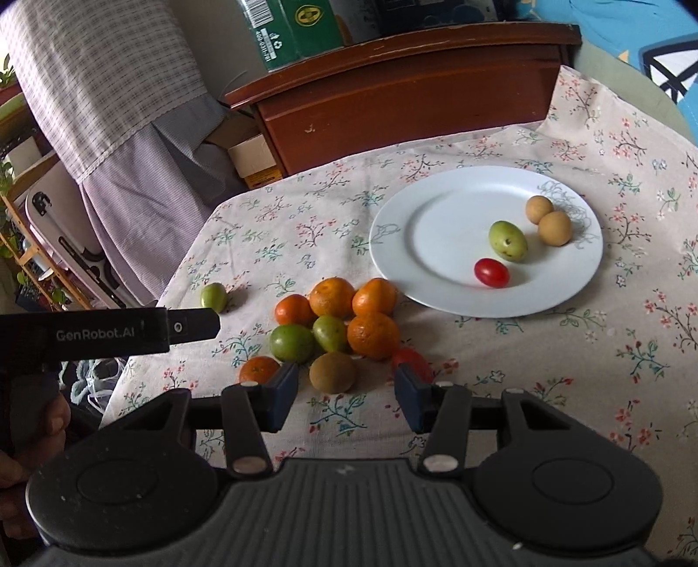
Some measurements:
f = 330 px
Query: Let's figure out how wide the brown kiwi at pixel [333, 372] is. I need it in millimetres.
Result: 31
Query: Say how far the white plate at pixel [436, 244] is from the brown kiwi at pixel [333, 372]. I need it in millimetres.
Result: 143
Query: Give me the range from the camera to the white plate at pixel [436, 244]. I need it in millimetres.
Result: 267
